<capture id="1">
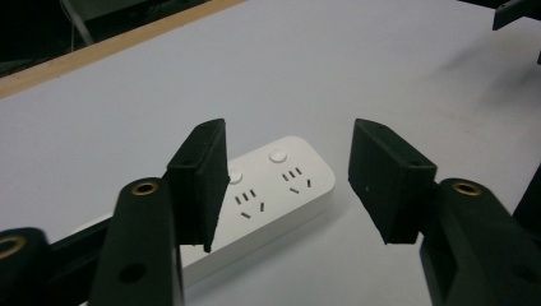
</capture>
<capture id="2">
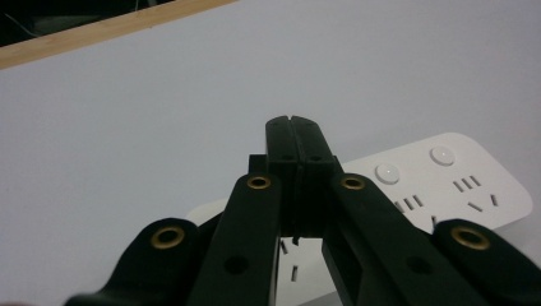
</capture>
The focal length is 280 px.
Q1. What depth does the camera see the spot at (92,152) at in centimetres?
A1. about 23.0 centimetres

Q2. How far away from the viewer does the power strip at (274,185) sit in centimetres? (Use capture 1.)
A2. about 22.0 centimetres

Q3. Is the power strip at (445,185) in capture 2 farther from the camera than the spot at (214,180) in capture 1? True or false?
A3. true

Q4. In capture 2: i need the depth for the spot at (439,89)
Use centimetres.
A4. about 27.4 centimetres

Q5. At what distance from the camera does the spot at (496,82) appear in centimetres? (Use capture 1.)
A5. about 35.0 centimetres

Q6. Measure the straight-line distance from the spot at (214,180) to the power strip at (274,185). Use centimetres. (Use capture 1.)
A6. about 13.1 centimetres

